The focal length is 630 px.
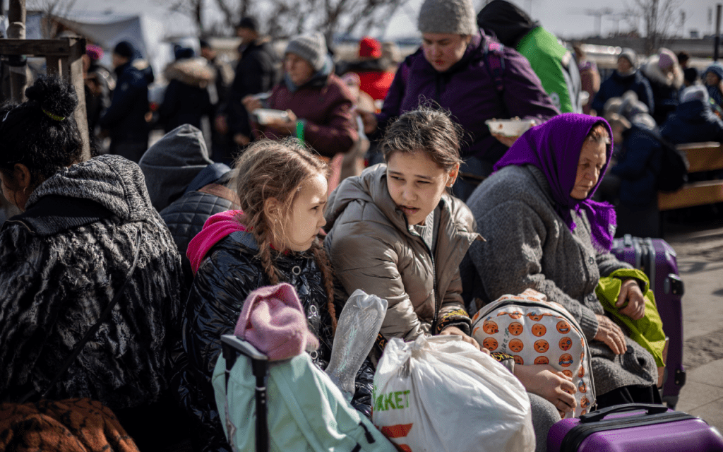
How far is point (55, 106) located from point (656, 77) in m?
9.17

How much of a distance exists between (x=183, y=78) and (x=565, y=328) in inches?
216

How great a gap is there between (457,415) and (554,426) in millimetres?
549

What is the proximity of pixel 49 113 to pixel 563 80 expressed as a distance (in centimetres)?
301

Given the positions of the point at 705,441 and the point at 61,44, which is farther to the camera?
the point at 61,44

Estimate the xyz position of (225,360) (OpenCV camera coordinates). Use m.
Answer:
(-0.36, 0.36, 1.68)

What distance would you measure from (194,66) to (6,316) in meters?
5.31

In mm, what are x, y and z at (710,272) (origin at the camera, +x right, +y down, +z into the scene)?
(3101, 411, 5625)

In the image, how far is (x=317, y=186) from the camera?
2072mm

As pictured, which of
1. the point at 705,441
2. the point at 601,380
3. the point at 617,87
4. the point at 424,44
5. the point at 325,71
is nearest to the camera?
the point at 705,441

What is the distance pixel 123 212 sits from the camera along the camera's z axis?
79.0 inches

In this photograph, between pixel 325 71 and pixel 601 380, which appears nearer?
pixel 601 380

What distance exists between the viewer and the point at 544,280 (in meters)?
2.71

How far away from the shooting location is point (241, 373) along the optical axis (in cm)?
162

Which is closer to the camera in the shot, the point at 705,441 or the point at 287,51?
the point at 705,441

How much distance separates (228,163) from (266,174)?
5.26m

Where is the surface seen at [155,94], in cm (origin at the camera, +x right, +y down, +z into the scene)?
(-358, -228, 1102)

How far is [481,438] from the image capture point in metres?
1.71

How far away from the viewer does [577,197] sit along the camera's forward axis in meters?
2.85

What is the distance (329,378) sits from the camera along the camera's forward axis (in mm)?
1751

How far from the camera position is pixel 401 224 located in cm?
235

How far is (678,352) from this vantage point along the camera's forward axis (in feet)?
10.5

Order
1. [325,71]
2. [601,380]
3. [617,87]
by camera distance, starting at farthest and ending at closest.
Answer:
[617,87] → [325,71] → [601,380]
